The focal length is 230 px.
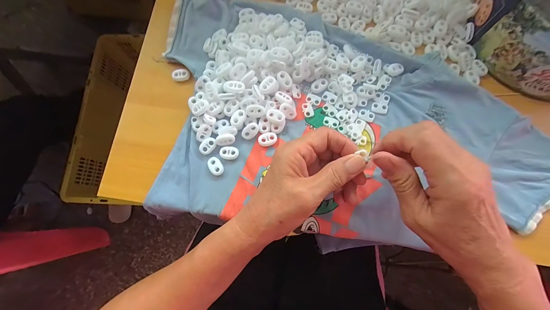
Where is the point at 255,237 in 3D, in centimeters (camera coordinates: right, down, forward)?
(-1.8, 7.4, 20.9)

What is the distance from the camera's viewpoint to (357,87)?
0.29m

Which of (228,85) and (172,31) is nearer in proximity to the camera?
(228,85)

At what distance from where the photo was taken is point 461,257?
177 millimetres

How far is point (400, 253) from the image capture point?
0.61 metres

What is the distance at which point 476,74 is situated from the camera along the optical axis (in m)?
0.28

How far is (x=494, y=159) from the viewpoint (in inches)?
10.38

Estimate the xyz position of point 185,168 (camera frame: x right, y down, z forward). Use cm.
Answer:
(-10.7, 1.6, 27.6)

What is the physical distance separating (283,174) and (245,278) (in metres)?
0.26

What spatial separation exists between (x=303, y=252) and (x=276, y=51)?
12.61 inches

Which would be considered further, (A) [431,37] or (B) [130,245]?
(B) [130,245]

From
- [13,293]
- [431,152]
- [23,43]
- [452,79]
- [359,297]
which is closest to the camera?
[431,152]

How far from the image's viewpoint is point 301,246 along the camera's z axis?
1.332 feet

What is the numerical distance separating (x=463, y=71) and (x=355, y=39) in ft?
0.46

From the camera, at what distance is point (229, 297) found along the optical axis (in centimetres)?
36.5

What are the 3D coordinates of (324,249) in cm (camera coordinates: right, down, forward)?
(8.0, 15.2, 37.5)

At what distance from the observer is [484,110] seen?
0.28 m

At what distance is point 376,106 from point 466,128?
0.11 metres

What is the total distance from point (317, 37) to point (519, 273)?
28.9 centimetres

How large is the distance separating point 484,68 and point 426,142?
20.8 centimetres

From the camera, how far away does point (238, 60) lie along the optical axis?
11.10 inches

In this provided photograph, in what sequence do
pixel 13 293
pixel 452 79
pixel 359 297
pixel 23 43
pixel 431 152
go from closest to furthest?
pixel 431 152, pixel 452 79, pixel 359 297, pixel 13 293, pixel 23 43
